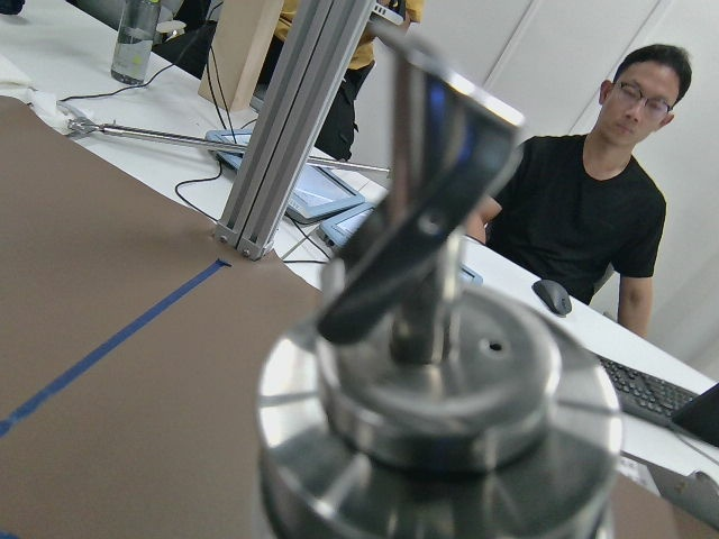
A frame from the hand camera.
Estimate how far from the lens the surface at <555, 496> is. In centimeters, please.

About 11.3 cm from the camera.

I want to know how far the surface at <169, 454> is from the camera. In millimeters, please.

I'd estimate 397 mm.

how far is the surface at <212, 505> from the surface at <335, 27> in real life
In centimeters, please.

My estimate is 42.9 cm.

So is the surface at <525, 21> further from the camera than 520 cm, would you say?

nope

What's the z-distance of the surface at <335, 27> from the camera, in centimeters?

I'd say 49.7 cm.

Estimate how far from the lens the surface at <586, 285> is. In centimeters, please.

Close to 157.6 cm.

